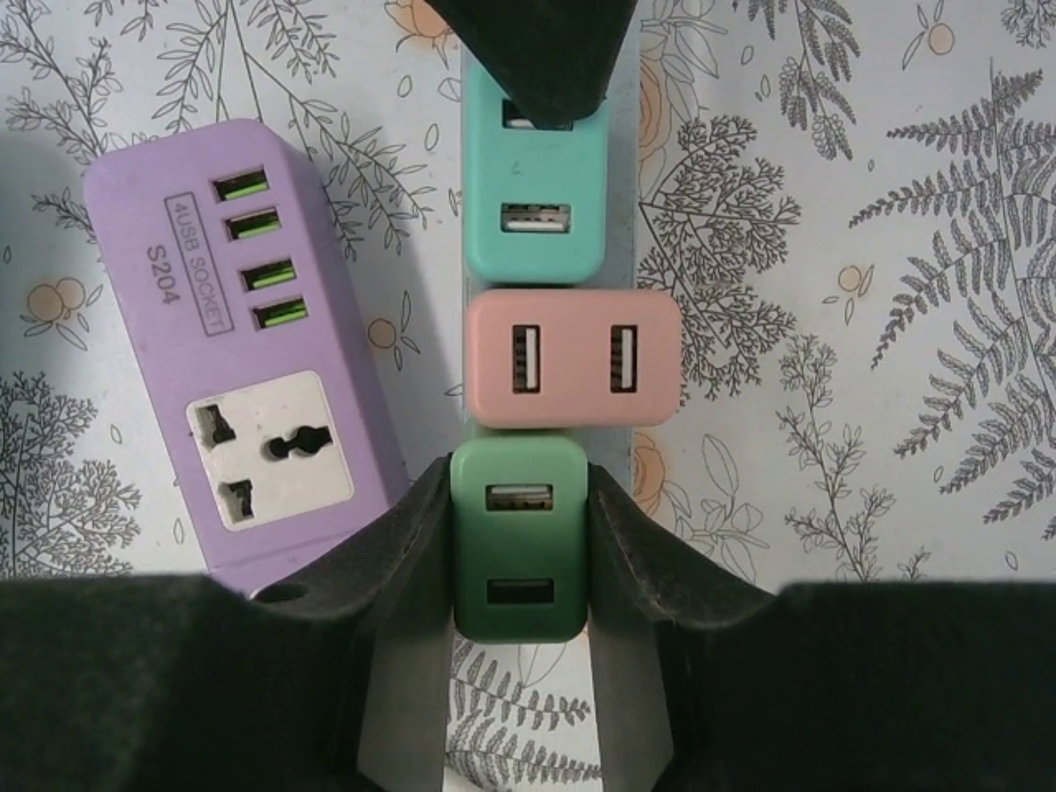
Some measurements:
For someone behind the camera facing the same way, is the purple socket block located at (x=200, y=345) on their left-hand side?
yes
Suppose a detector swapped the horizontal pixel positions of the green plug located at (x=518, y=482) and the purple socket block located at (x=200, y=345), with x growing rightward. Would the x-value it gives the green plug located at (x=518, y=482) be too small or too large?
too small
